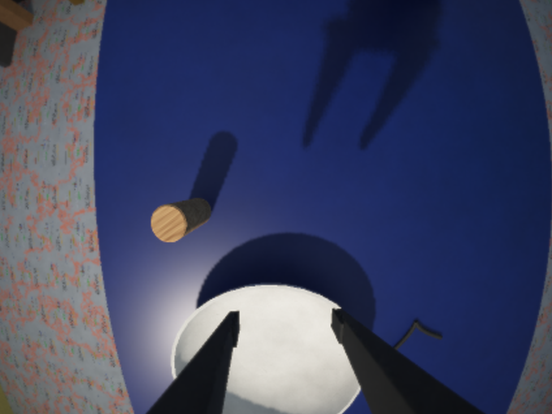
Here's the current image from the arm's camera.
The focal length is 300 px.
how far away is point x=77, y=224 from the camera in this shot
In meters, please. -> 1.099 m
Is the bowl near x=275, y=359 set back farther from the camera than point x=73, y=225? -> no
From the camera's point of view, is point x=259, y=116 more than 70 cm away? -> no
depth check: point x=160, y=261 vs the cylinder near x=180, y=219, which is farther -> point x=160, y=261
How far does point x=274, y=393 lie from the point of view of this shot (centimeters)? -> 28.4 cm
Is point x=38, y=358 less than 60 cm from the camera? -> no
